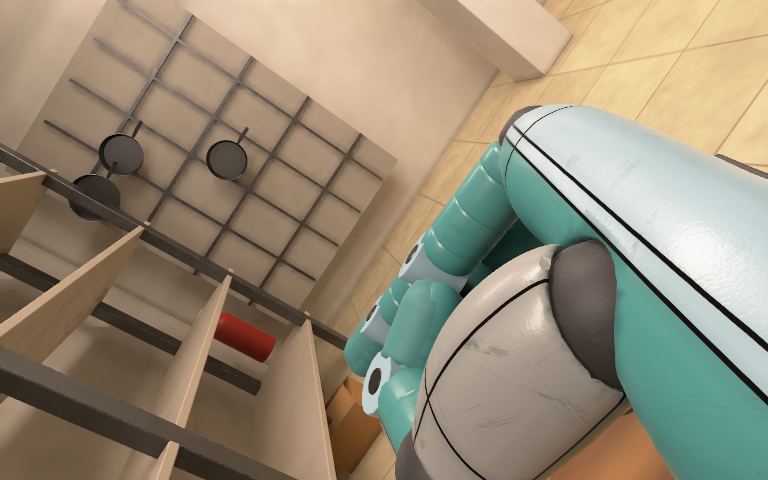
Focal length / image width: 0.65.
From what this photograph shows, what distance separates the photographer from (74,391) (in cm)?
122.9

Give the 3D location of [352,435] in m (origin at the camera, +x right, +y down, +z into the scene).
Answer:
(-0.136, 0.845, 2.187)

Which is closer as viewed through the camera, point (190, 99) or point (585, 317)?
point (585, 317)

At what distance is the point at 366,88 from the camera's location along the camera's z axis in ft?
11.203

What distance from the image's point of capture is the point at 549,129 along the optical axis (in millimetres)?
117

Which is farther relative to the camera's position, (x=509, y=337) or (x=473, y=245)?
(x=473, y=245)

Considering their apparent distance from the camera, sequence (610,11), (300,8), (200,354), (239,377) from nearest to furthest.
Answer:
(200,354) < (610,11) < (239,377) < (300,8)

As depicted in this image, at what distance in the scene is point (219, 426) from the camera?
2.680 meters

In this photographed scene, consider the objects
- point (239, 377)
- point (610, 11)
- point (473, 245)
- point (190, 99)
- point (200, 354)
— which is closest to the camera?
point (473, 245)

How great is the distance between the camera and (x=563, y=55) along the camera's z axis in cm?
277.0

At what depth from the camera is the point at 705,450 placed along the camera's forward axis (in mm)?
61

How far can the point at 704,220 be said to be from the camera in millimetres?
72

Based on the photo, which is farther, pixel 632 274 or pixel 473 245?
pixel 473 245

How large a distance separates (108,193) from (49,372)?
2.014 m

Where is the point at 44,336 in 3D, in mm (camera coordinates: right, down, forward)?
(-1192, 339, 1777)

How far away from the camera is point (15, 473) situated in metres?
1.737

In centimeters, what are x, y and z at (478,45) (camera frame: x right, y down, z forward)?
(56.2, -115.6, 300.7)

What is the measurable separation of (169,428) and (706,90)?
1901 mm

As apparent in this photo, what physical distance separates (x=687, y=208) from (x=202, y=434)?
2814mm

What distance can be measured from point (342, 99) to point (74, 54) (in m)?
1.570

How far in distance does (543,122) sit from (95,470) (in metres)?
2.345

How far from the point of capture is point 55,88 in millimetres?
2878

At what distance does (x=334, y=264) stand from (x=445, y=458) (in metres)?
3.554
